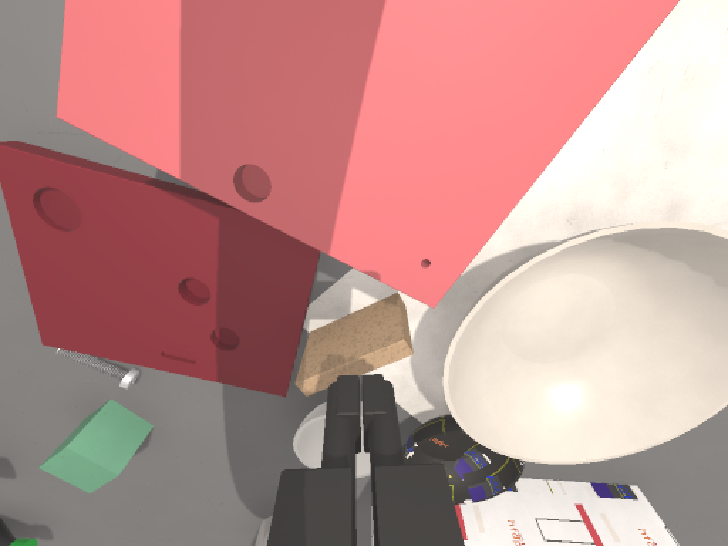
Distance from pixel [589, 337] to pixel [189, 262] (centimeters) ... 27
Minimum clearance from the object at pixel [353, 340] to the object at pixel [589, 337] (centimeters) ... 2
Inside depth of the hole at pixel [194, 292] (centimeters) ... 1
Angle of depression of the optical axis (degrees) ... 63
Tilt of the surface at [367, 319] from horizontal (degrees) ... 90
